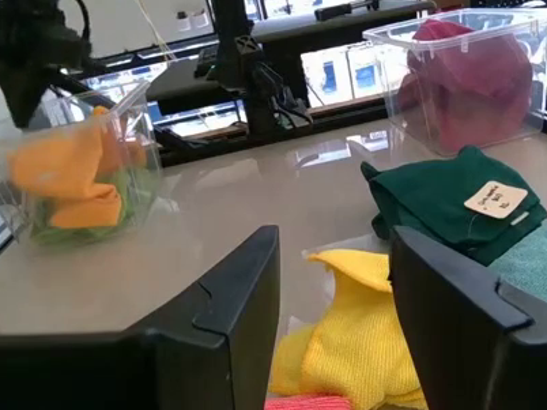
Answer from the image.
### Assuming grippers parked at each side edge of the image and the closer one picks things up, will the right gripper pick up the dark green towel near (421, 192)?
Yes

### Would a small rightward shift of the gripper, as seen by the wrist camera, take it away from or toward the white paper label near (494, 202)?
Toward

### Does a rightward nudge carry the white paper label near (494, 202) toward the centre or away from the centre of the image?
Away from the centre

